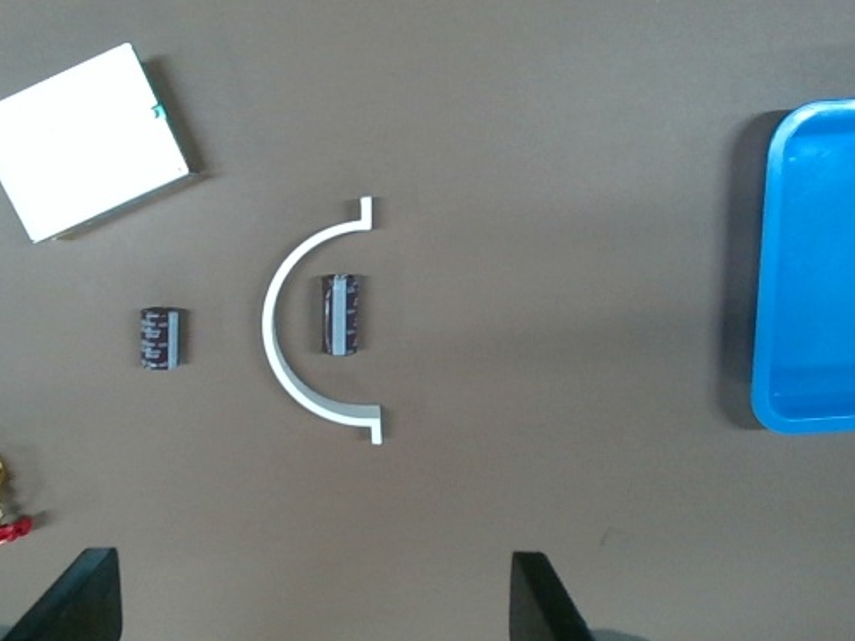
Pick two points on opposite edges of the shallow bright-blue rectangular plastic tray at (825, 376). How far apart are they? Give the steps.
Physical size ~ 26.2 cm
Edge pixels: (825, 101), (825, 431)
Size in pixels = 431 - 101 = 330 px
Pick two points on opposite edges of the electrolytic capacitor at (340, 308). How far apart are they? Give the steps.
Physical size ~ 6.3 cm
Edge pixels: (340, 275), (340, 355)
Size in pixels = 355 - 275 = 80 px
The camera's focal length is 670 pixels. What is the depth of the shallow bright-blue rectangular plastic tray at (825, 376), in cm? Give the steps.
Distance from the camera = focal length * physical size / size in pixels = 670 * 26.2 / 330 = 53.2 cm
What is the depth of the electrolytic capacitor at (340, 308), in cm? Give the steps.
Distance from the camera = focal length * physical size / size in pixels = 670 * 6.3 / 80 = 52.8 cm
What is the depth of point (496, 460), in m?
0.579
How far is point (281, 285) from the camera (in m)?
0.542
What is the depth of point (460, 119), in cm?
51.7
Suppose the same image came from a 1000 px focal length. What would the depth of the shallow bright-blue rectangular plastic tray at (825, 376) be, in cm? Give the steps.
Distance from the camera = focal length * physical size / size in pixels = 1000 * 26.2 / 330 = 79.4 cm
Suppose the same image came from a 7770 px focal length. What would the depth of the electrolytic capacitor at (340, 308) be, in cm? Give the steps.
Distance from the camera = focal length * physical size / size in pixels = 7770 * 6.3 / 80 = 611.9 cm
